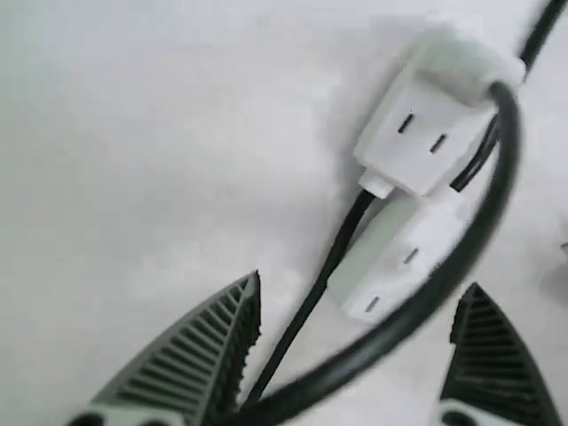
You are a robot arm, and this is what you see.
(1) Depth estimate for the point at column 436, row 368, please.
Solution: The point at column 436, row 368 sits about 19 centimeters away.
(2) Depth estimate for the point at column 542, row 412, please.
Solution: The point at column 542, row 412 sits about 8 centimeters away.
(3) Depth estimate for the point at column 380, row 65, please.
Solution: The point at column 380, row 65 sits about 14 centimeters away.
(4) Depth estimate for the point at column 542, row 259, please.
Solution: The point at column 542, row 259 sits about 17 centimeters away.
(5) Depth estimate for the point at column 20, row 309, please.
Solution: The point at column 20, row 309 sits about 18 centimeters away.
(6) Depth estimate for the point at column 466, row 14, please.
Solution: The point at column 466, row 14 sits about 14 centimeters away.
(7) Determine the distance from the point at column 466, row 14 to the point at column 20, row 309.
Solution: ~21 centimeters
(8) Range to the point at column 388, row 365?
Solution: Close to 19 centimeters.
